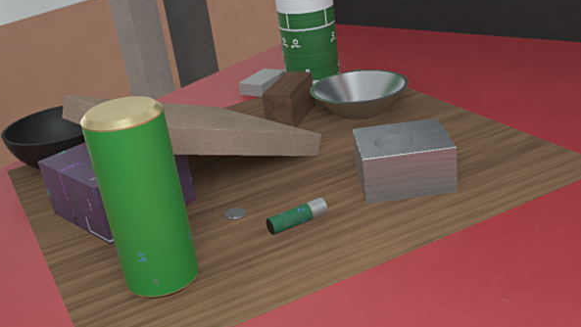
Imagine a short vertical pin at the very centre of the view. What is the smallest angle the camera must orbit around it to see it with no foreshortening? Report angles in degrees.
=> 25 deg
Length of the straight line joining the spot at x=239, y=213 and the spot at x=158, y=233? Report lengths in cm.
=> 13 centimetres
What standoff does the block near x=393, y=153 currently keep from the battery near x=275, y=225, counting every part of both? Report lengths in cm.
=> 3 centimetres
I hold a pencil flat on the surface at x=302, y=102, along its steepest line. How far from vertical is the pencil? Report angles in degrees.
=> 0 deg
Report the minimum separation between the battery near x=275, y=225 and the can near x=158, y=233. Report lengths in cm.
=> 7 centimetres
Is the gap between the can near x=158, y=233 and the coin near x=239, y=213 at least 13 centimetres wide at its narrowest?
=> No
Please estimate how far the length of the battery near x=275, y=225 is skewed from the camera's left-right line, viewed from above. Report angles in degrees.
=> 31 deg
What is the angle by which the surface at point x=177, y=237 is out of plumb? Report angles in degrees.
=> 0 deg
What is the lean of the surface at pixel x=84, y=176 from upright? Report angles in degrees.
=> 89 deg
